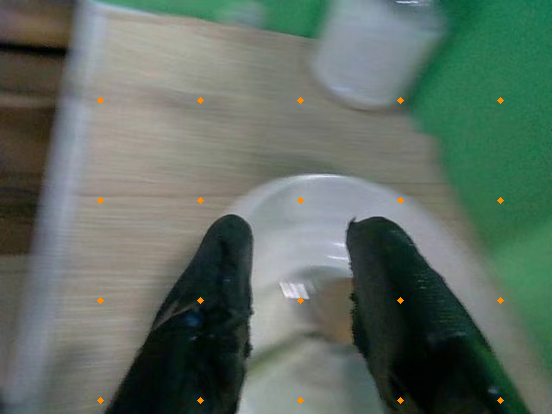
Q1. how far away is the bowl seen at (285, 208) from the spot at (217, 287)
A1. 15.4 cm

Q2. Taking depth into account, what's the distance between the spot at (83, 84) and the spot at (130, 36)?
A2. 7.8 cm

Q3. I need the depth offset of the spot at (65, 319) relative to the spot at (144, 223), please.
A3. -4.0 cm

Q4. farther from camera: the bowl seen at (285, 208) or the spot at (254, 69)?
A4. The spot at (254, 69)

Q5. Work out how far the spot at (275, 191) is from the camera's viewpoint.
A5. 21.3 cm

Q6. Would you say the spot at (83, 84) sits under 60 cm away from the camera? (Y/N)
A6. Y

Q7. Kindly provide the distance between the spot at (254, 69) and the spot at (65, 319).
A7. 27.4 cm

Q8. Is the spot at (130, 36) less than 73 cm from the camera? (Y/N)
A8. Y

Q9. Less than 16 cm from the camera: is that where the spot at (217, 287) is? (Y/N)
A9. Y

